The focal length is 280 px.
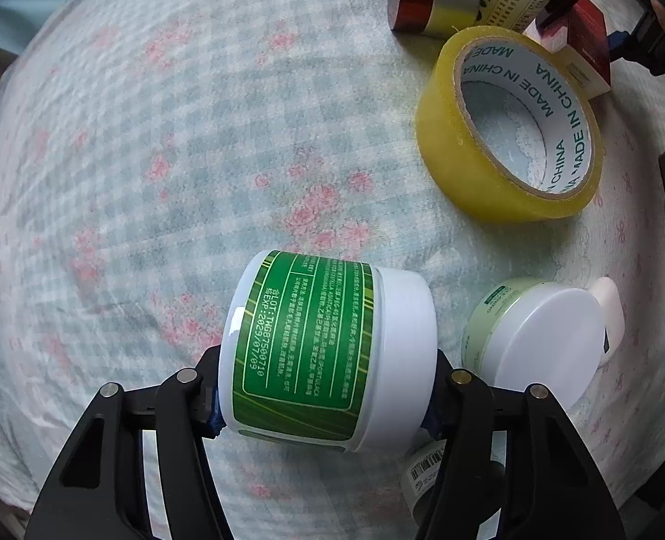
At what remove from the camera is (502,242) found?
12.3 centimetres

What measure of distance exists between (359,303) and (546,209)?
8.4 centimetres

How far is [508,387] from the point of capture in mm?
90

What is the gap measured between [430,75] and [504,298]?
0.12 metres

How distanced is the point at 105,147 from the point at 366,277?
0.19m

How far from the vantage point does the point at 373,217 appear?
125mm

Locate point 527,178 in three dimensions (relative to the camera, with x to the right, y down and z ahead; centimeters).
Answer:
(10.7, -4.8, 12.0)

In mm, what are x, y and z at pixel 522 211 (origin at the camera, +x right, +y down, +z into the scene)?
(75, -22, 90)

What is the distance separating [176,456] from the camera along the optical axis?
0.05 metres

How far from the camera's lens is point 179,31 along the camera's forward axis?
0.12 m

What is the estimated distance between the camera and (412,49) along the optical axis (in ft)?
0.38

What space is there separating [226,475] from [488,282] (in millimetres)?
193

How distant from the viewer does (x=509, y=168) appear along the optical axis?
12.0cm

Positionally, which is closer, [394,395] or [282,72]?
[394,395]

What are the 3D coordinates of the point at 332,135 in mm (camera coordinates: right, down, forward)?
(0, -64, 123)

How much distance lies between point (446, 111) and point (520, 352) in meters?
0.10

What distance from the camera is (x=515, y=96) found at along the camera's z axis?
0.12m

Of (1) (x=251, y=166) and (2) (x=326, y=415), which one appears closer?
(2) (x=326, y=415)

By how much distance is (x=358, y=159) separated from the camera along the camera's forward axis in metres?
0.12

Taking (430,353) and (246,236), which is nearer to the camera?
(430,353)

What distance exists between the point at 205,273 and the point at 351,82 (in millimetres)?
123
